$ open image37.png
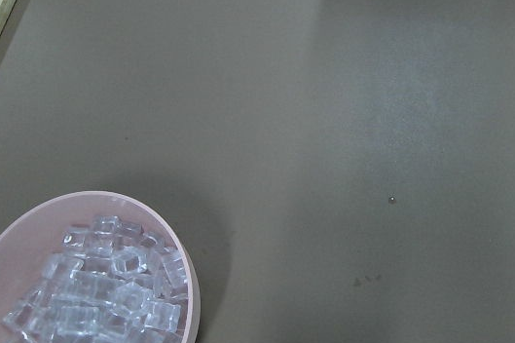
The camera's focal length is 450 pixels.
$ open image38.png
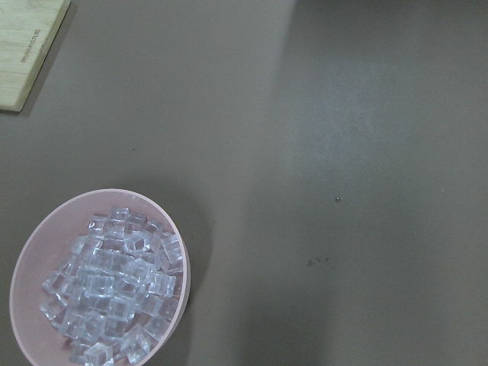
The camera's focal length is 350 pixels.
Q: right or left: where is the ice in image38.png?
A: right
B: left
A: B
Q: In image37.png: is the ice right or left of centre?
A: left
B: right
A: A
